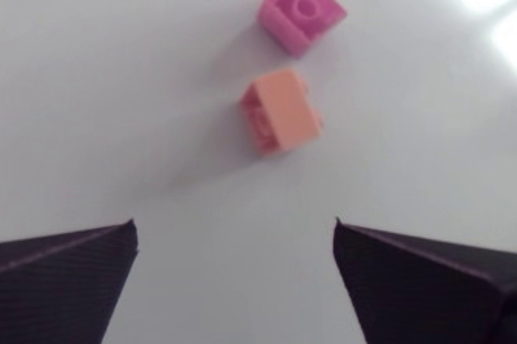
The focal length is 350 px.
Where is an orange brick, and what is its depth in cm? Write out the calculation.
Pixel: (281, 110)
Endpoints: (263, 76), (294, 148)
Size in pixels = √((294 − 263)² + (148 − 76)²) = 78 px
Real size ≈ 3.1 cm
Distance from the camera = focal length × real size ÷ size in pixels = 350 × 3.1 ÷ 78 = 13.9 cm
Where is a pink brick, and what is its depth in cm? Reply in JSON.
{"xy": [304, 11], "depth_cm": 16.5}
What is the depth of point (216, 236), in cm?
15.7
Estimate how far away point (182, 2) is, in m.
0.173
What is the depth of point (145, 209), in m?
0.154
